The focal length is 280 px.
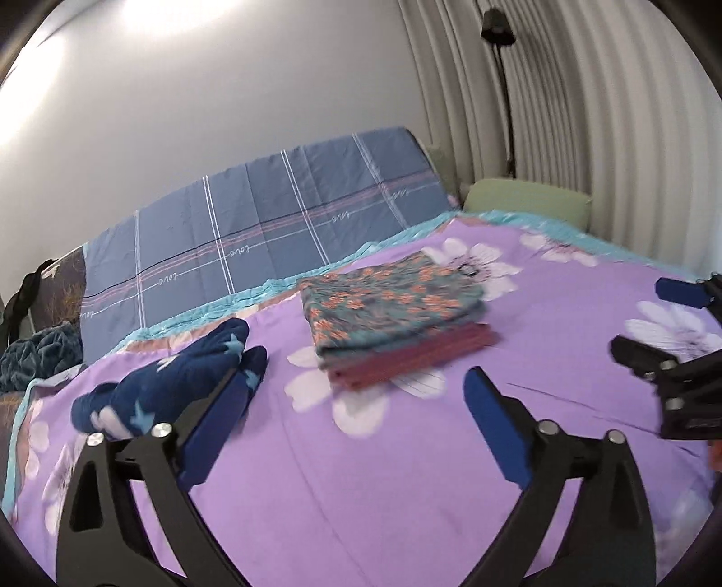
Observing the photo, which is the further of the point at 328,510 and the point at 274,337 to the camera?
the point at 274,337

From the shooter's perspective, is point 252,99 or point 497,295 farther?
point 252,99

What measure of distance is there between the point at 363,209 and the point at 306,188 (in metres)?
0.22

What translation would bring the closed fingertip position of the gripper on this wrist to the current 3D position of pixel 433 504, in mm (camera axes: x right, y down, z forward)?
(58, 125, 30)

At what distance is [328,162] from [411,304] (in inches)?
32.90

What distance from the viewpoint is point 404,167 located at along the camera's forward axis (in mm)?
1036

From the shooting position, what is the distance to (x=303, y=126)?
104.4 centimetres

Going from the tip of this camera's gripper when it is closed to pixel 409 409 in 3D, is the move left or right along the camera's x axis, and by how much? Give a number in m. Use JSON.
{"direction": "right", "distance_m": 0.049}

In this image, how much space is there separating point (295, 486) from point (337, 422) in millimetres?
77

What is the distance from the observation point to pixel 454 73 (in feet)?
3.21

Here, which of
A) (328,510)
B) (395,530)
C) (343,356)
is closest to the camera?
(395,530)

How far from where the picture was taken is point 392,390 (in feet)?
0.89

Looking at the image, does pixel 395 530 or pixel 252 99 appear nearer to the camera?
pixel 395 530

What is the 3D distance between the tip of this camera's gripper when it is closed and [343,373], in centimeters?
15.7

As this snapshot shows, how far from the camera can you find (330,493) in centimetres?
18.8

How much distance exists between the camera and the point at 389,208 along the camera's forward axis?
984 millimetres

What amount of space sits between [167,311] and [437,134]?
1.47m

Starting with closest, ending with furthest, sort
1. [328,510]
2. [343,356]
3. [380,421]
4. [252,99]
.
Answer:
[328,510]
[380,421]
[343,356]
[252,99]

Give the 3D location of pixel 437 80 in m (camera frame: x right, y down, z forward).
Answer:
(0.408, -1.098, 1.081)

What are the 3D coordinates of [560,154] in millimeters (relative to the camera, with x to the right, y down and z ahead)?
(750, -515, 729)

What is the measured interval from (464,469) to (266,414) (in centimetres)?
20.4

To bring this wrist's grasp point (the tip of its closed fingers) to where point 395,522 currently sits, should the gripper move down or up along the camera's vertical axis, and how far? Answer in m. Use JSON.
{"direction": "down", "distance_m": 0.139}

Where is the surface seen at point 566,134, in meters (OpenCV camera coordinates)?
(0.752, -0.574, 0.665)

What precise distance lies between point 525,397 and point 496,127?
47.78 inches

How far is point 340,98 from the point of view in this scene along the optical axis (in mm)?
1069

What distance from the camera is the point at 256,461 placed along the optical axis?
21.9 cm

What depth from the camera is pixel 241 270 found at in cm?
79.3
